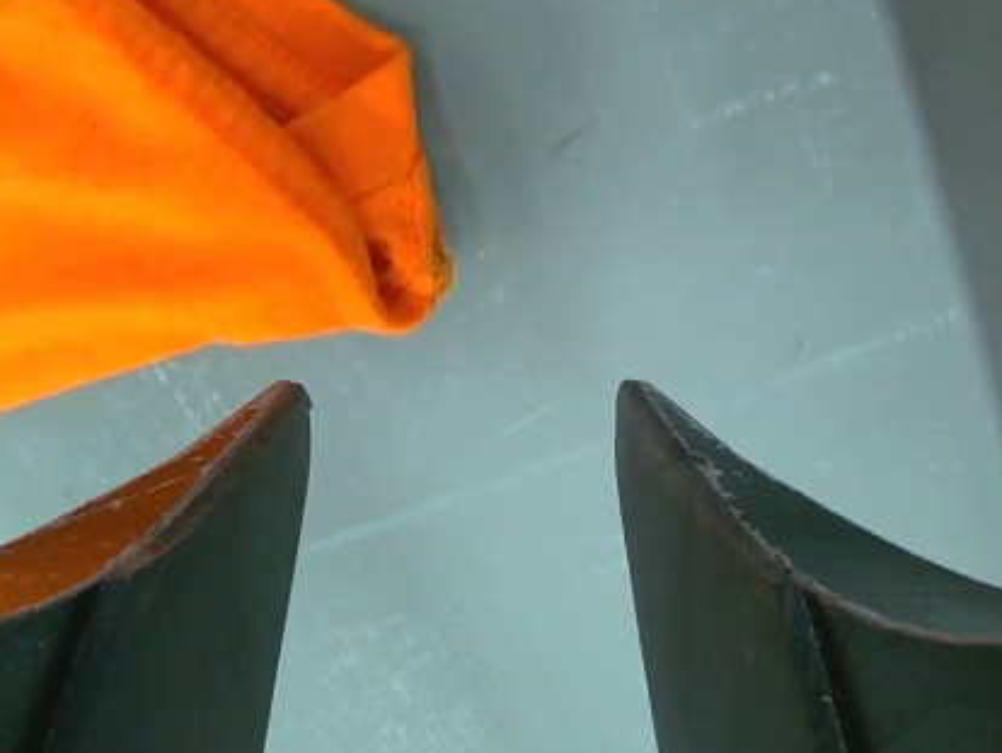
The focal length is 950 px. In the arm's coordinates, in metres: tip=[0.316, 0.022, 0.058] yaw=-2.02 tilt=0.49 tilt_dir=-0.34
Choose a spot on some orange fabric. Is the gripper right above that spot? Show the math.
Orange fabric: pixel (52, 136)
Where the gripper would land: (476, 286)
Offset right in the picture ≈ -0.072 m
Offset up in the picture ≈ 0.034 m
Picture right, in the arm's axes = (cos(yaw), sin(yaw)) = (cos(-2.02), sin(-2.02)) = (-0.434, -0.901)
Picture up, in the arm's axes = (-sin(yaw), cos(yaw)) = (0.901, -0.434)
Move = offset right × picture right + offset up × picture up = -0.072 × (-0.434, -0.901) + 0.034 × (0.901, -0.434) = (0.062, 0.050) m
New position = tip + move = (0.316, 0.022) + (0.062, 0.050) = (0.378, 0.072) m
Distance to move = √(0.062² + 0.050²) = 0.080 m
Lined up (within 0.02 m)? 0.080 ≥ 0.02, so no
